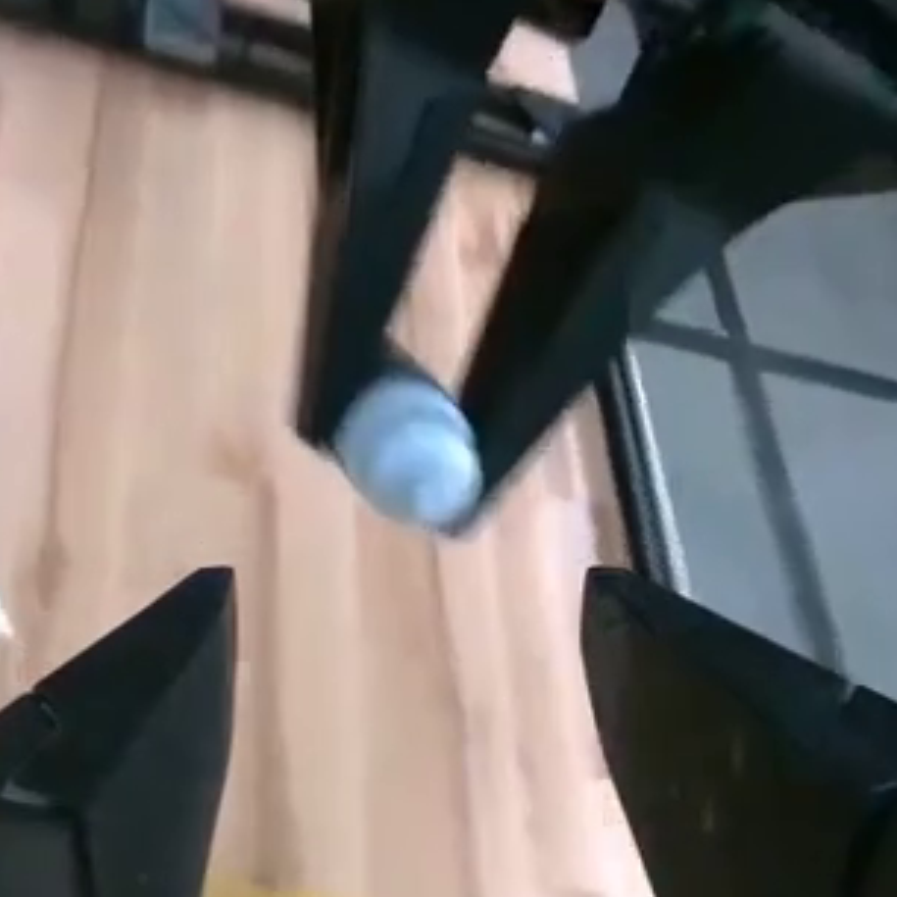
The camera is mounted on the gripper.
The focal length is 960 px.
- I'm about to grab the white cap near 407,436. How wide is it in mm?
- A gripper closing on the white cap near 407,436 needs an opening of about 22 millimetres.
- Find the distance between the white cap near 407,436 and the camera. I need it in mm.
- From the lens, the white cap near 407,436 is about 128 millimetres away.
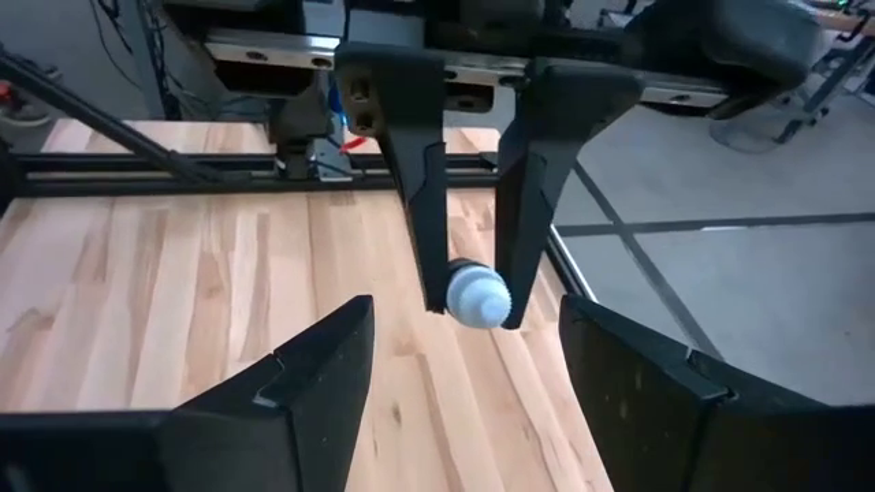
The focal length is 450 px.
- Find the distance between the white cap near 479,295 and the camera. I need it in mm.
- From the lens, the white cap near 479,295 is about 122 millimetres away.
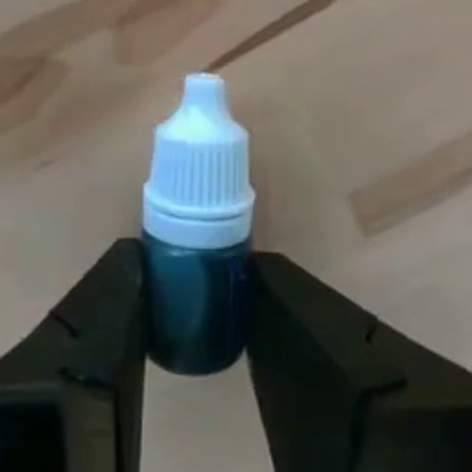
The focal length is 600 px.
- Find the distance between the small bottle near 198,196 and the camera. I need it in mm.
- From the lens, the small bottle near 198,196 is about 91 millimetres away.
